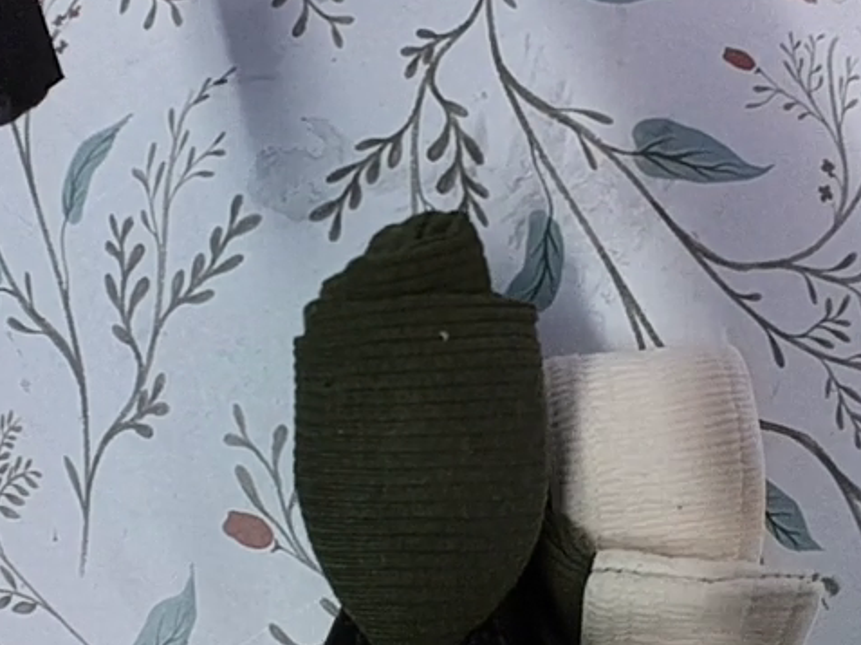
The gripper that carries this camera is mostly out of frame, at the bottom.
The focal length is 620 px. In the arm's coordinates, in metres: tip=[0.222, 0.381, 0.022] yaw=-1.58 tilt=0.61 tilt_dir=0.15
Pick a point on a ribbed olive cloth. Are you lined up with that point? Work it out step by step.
Ribbed olive cloth: at (421, 479)
Spot straight below the gripper: (428, 590)
Error right in the picture ≈ 0.004 m
Error up in the picture ≈ 0.027 m
Picture right, in the arm's axes = (cos(yaw), sin(yaw)) = (cos(-1.58), sin(-1.58)) = (-0.009, -1.000)
Picture up, in the arm's axes = (-sin(yaw), cos(yaw)) = (1.000, -0.009)
Move = error right × picture right + error up × picture up = 0.004 × (-0.009, -1.000) + 0.027 × (1.000, -0.009) = (0.027, -0.004) m
Target = tip + move = (0.222, 0.381) + (0.027, -0.004) = (0.249, 0.377) m
Distance to move = √(0.027² + (-0.004)²) = 0.027 m
Lined up (within 0.02 m)? 0.027 ≥ 0.02, so no
